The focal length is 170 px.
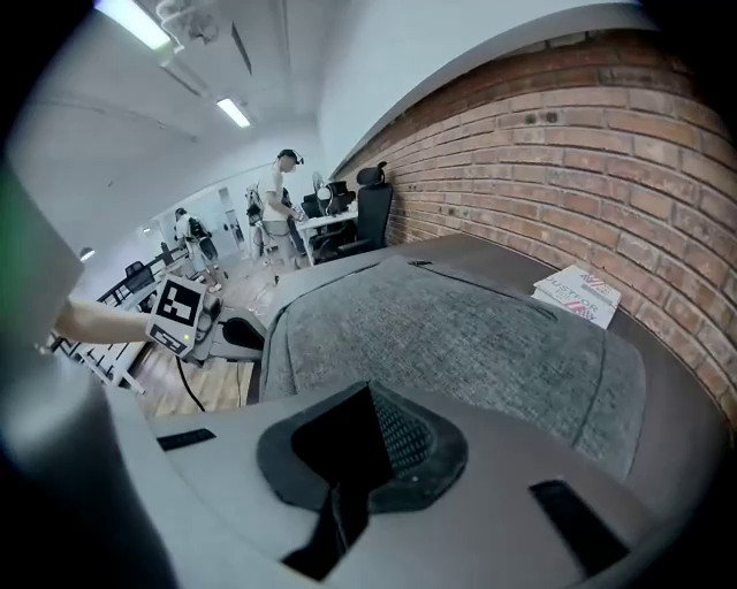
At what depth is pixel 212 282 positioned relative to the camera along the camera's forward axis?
272.5 centimetres

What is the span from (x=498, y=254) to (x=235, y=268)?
15.207ft

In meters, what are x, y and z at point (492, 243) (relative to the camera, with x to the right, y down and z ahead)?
(0.480, -0.206, 0.594)

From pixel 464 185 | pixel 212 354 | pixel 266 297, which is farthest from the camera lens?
pixel 266 297

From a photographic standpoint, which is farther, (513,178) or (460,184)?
(460,184)

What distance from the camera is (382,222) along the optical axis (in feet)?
3.927

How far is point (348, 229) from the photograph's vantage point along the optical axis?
1.855 metres

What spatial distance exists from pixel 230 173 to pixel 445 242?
4853 millimetres

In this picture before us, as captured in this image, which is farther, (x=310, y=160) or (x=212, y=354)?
(x=310, y=160)

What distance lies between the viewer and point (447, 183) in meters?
0.717

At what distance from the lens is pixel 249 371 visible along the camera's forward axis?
1.126 m

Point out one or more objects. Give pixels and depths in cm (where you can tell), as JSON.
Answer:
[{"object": "office chair", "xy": [371, 213], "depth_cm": 131.4}, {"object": "grey fabric", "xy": [462, 335]}, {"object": "brick wall", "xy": [599, 150]}]

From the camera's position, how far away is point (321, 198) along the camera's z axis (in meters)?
1.790

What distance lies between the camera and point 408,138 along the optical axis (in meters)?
0.836

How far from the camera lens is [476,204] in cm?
61.3

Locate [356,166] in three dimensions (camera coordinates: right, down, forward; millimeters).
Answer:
(-172, -1590, 1860)

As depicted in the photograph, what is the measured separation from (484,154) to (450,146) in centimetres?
19.8

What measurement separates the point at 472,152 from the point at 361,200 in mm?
1080
